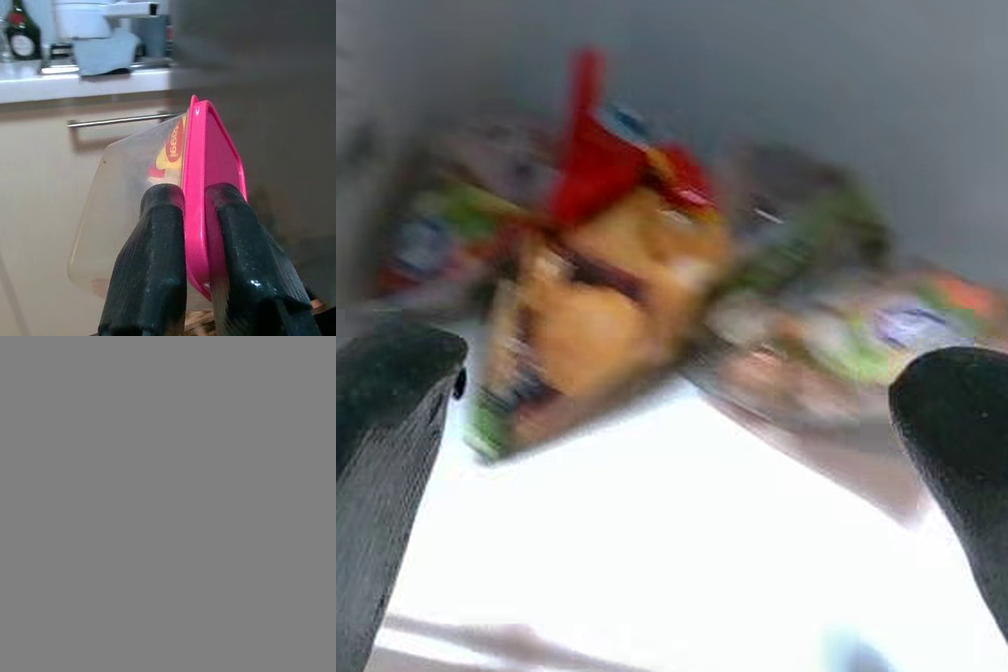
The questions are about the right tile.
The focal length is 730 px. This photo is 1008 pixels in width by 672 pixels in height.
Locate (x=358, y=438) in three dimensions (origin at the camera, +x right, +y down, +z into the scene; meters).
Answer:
(-0.030, 0.010, 0.068)

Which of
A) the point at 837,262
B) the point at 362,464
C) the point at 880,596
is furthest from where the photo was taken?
the point at 837,262

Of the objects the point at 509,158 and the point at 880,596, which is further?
the point at 509,158

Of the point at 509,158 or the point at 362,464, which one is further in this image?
the point at 509,158

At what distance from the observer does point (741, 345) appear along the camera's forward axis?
0.727 ft

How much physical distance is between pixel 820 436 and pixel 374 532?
172 millimetres

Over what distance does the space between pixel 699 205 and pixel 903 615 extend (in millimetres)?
124

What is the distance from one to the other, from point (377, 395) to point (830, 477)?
0.168 metres

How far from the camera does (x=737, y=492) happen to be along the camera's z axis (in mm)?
208

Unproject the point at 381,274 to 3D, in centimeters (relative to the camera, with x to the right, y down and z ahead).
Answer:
(-9.0, -1.9, 21.9)

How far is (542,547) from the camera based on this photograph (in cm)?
17.9

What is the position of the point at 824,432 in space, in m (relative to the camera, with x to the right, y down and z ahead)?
(0.046, 0.030, 0.226)

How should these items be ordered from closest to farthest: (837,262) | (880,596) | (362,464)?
(362,464), (880,596), (837,262)

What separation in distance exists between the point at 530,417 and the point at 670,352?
4.9 cm

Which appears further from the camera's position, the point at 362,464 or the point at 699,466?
the point at 699,466

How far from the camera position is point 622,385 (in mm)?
215

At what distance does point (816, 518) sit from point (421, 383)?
0.487ft

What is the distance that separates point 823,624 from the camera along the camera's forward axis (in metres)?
0.182

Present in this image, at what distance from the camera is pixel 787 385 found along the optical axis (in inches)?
8.36

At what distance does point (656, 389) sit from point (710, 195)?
0.205ft

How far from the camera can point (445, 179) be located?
0.768 ft

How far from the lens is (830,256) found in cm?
23.9

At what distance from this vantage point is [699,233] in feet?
0.705
